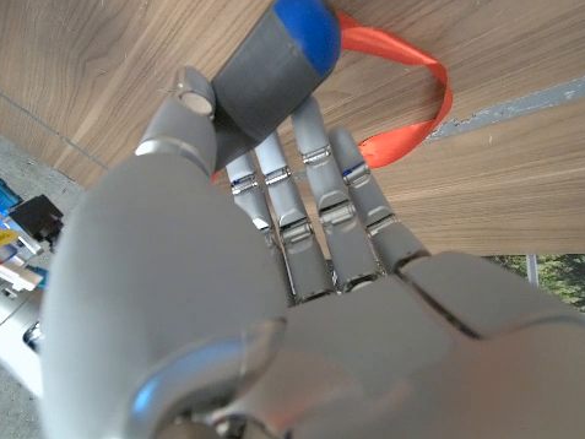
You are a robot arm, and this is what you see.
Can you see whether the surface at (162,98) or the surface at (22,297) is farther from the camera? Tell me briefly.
The surface at (162,98) is the farther one.
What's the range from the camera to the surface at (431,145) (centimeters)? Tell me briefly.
The depth is 33 cm.
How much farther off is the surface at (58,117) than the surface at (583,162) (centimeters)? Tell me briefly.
by 22 cm
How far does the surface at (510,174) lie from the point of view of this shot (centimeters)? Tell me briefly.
Close to 33 cm.
